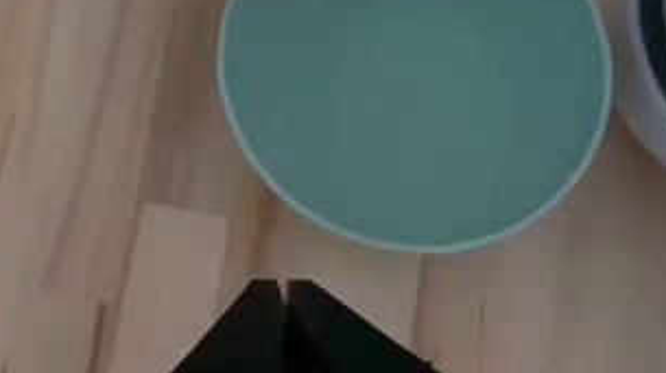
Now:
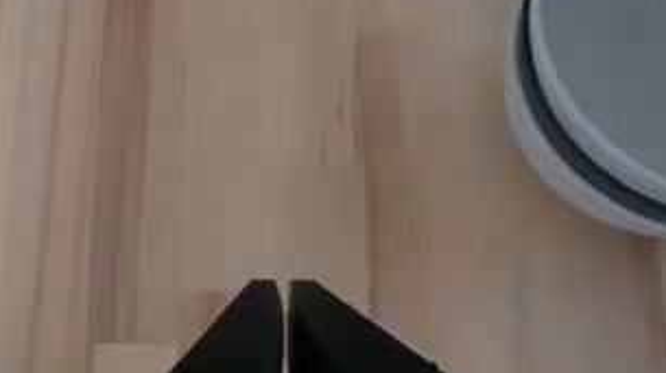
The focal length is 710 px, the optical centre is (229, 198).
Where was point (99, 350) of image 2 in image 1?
[147, 209]
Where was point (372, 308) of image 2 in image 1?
[429, 216]
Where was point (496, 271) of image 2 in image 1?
[558, 202]
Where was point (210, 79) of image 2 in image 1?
out of view
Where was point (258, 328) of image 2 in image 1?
on the gripper
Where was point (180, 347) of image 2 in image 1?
[230, 221]
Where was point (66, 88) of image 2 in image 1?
out of view
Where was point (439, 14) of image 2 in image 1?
out of view
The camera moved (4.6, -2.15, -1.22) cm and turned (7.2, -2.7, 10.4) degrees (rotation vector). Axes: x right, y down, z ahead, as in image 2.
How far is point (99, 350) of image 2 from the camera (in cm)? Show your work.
Match in image 1: (147, 209)
Lens distortion: small
Corrected for the turn = (147, 209) rotated by (-7.2, 2.7, -10.4) degrees = (191, 310)
Parallax in x = 191 − 99 = 92 px
Pixels from centre = 191 − 229 = -38 px
Depth = (focal length × move right − pixels from centre × move ahead) ÷ parallax = (710 × 4.6 − (-38) × (-1.22)) ÷ 92 = (3266 − 46.36) ÷ 92 = 3219.64 ÷ 92 = 35.0 cm
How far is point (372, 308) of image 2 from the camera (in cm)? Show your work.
Match in image 1: (429, 216)
Lens distortion: small
Corrected for the turn = (429, 216) rotated by (-7.2, 2.7, -10.4) degrees = (475, 266)
Parallax in x = 475 − 372 = 103 px
Pixels from centre = 475 − 229 = 246 px
Depth = (focal length × move right − pixels from centre × move ahead) ÷ parallax = (710 × 4.6 − 246 × (-1.22)) ÷ 103 = (3266 − (-300.12)) ÷ 103 = 3566.12 ÷ 103 = 34.6 cm
